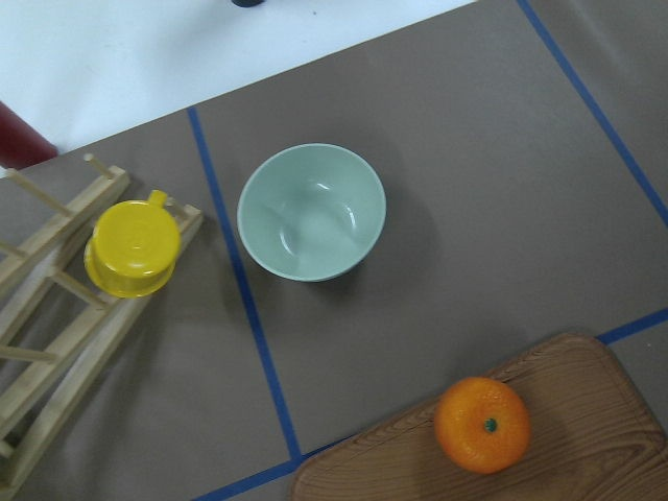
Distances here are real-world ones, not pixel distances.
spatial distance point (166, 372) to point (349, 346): 7 in
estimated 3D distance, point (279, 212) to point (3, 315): 11 in
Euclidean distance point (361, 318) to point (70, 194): 14 in
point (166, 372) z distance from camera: 18 in
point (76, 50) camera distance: 26 in
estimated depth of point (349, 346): 18 in
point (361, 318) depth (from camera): 18 in
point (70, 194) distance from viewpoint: 21 in
